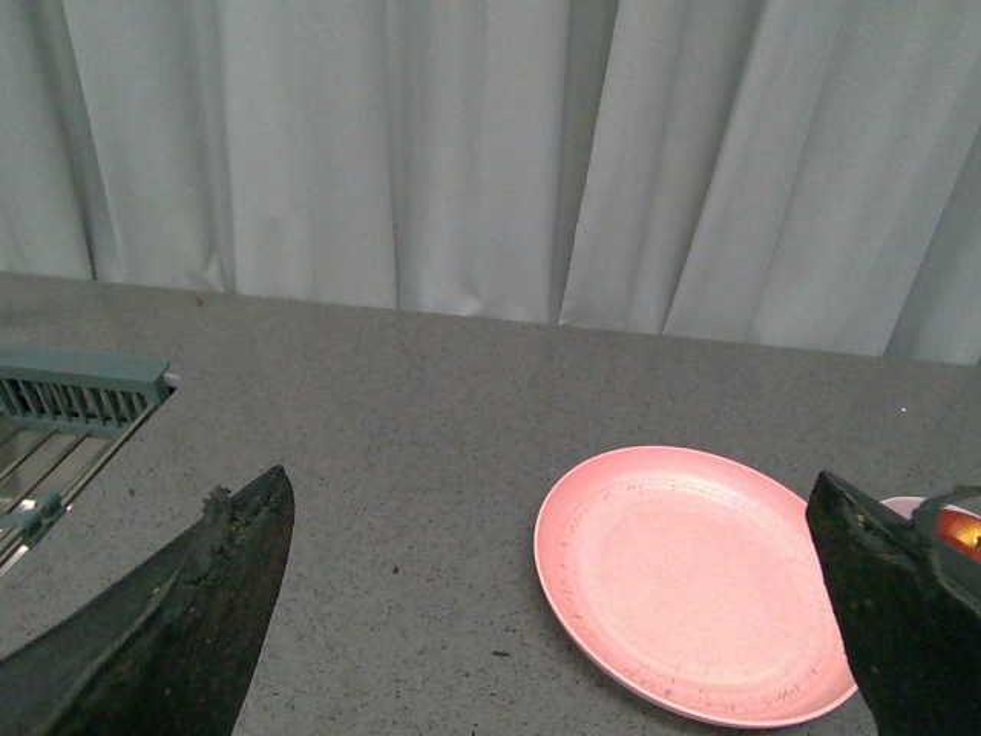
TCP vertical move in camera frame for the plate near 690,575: Down
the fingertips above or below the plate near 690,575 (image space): Above
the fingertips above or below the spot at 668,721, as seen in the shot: Above
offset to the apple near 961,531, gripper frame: Right: 299 millimeters, then down: 219 millimeters, then forward: 214 millimeters
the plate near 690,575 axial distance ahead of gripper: 224 millimeters
